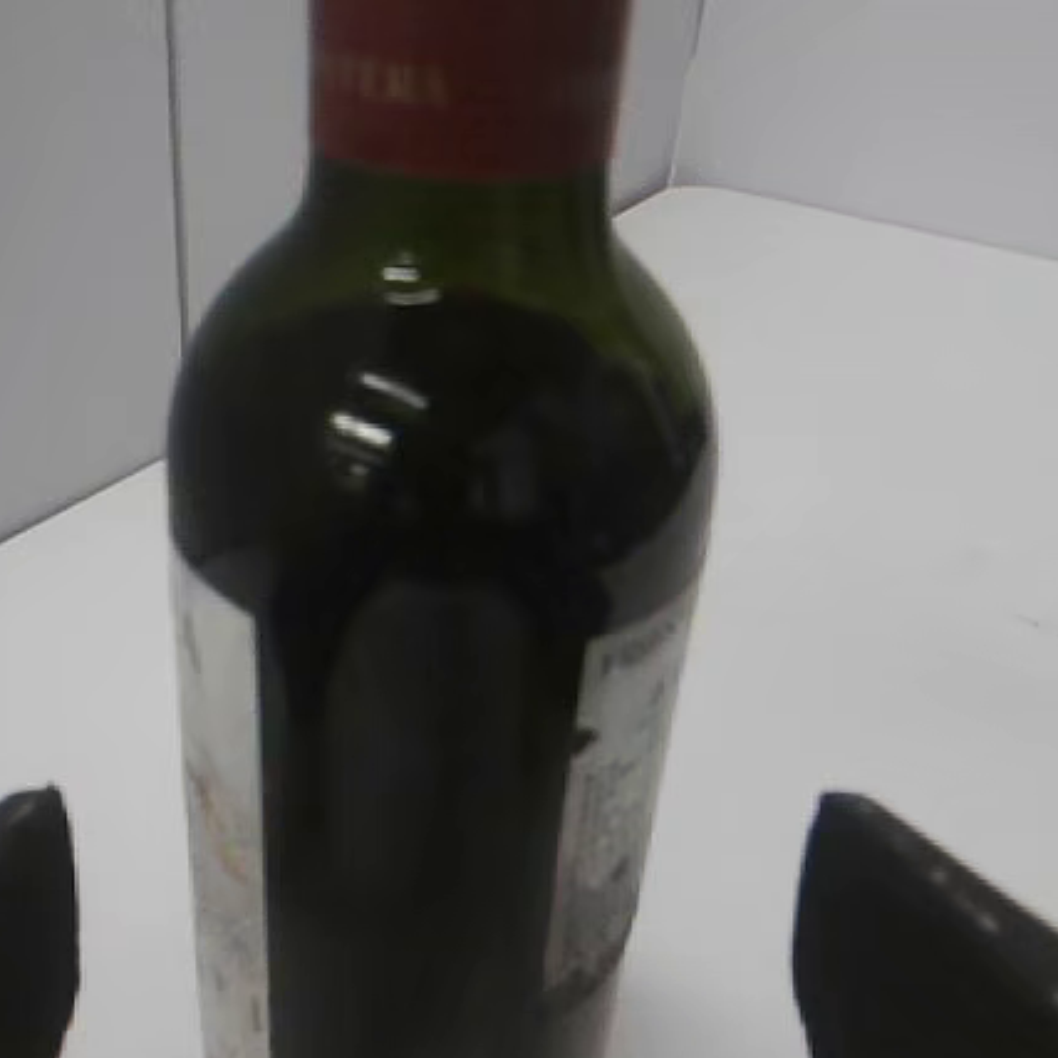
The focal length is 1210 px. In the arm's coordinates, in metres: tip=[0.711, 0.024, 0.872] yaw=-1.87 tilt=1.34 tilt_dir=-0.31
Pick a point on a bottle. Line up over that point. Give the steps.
Bottle: pixel (444, 447)
Going straight down, the gripper lands at: (433, 888)
Error right in the image ≈ -0.001 m
Error up in the image ≈ 0.011 m
Image right, in the arm's axes = (cos(yaw), sin(yaw)) = (cos(-1.87), sin(-1.87)) = (-0.295, -0.956)
Image up, in the arm's axes = (-sin(yaw), cos(yaw)) = (0.956, -0.295)
Move = error right · image right + error up · image up = -0.001 · (-0.295, -0.956) + 0.011 · (0.956, -0.295) = (0.011, -0.002) m
Target = tip + move = (0.711, 0.024) + (0.011, -0.002) = (0.722, 0.022) m
Distance to move = √(0.011² + (-0.002)²) = 0.011 m
Lined up before moving (within 0.02 m)? 0.011 < 0.02, so yes
